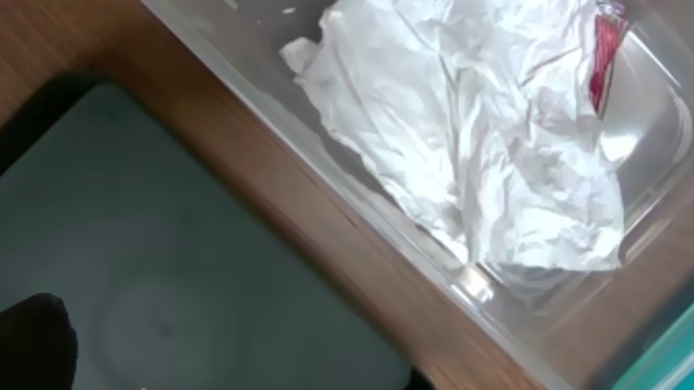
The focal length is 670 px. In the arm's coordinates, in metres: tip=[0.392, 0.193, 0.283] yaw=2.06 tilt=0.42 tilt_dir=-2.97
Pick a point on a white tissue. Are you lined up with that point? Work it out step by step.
White tissue: pixel (447, 71)
Spot straight below the gripper: (325, 132)
Error right in the picture ≈ 0.060 m
Error up in the picture ≈ 0.035 m
Picture right, in the arm's axes = (cos(yaw), sin(yaw)) = (cos(2.06), sin(2.06)) = (-0.470, 0.883)
Picture up, in the arm's axes = (-sin(yaw), cos(yaw)) = (-0.883, -0.470)
Move = error right × picture right + error up × picture up = 0.060 × (-0.470, 0.883) + 0.035 × (-0.883, -0.470) = (-0.059, 0.037) m
New position = tip + move = (0.392, 0.193) + (-0.059, 0.037) = (0.333, 0.230) m
Length of the move = √((-0.059)² + 0.037²) = 0.070 m
Lined up (within 0.02 m)? 0.070 ≥ 0.02, so no
